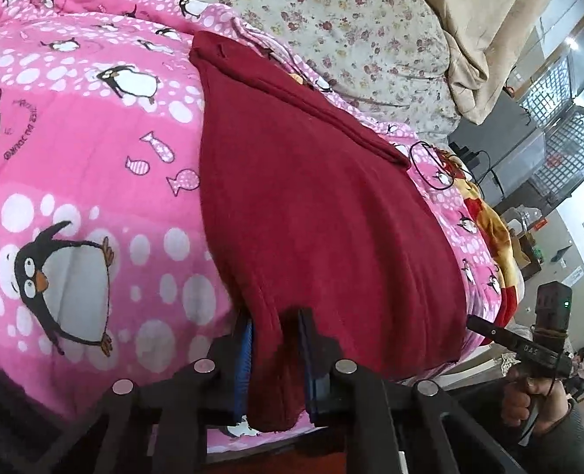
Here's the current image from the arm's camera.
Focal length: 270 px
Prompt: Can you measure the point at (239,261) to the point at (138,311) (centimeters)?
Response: Somewhere around 5.0 centimeters.

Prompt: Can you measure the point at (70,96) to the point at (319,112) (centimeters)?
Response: Somewhere around 28.8 centimeters.

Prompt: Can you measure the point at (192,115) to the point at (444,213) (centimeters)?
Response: Somewhere around 52.9 centimeters.

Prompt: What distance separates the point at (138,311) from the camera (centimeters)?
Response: Somewhere near 9.4 centimeters.

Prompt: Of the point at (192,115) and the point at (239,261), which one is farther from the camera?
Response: The point at (192,115) sits farther back.

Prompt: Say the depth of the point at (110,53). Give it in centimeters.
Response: About 15.3 centimeters.

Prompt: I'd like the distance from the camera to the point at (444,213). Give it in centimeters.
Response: That's 51.0 centimeters.

